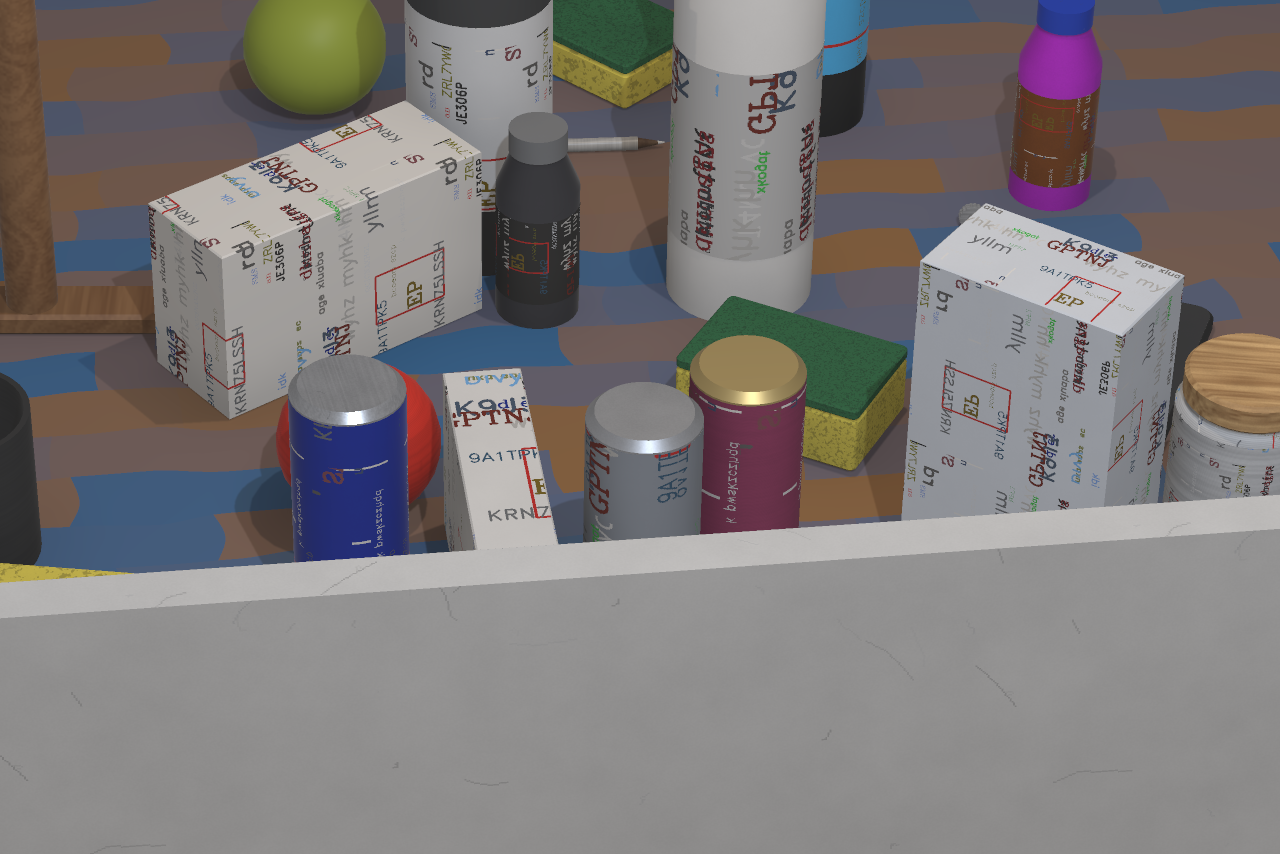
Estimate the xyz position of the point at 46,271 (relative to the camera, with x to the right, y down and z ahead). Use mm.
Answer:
(-302, -79, 2038)

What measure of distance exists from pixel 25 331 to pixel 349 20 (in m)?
0.273

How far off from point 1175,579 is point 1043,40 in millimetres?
717

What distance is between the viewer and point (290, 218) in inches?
77.56

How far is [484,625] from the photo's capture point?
1.420m

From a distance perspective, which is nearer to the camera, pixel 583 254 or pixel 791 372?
pixel 791 372

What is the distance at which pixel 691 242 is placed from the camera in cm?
205.7

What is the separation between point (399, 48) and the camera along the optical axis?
229.5 centimetres

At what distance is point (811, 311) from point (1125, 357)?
1.145ft

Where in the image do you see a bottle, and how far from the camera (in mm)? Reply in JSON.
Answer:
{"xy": [537, 225], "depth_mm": 2031}

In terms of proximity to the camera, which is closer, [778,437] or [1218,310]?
[778,437]

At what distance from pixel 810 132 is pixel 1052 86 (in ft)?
0.548

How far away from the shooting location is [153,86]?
225.5 centimetres

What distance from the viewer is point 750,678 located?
145.1 cm

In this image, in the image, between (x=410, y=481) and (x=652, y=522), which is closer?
(x=652, y=522)

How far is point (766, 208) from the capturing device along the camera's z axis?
6.674 feet

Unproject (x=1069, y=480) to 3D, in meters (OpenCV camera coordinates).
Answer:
(0.194, 0.024, 1.808)

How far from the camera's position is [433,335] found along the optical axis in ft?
6.763
